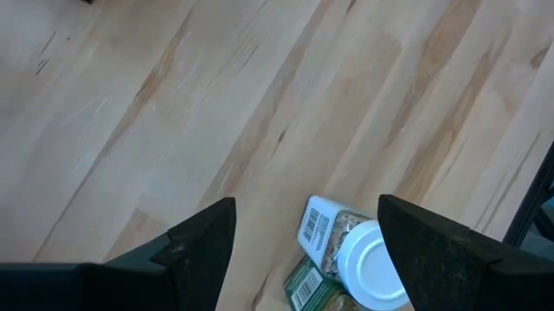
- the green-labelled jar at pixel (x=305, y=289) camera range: 206 millimeters
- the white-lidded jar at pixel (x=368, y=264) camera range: 144 millimeters
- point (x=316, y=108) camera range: 249 millimeters
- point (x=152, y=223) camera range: 231 millimeters
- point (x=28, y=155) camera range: 217 millimeters
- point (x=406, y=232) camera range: 84 millimeters
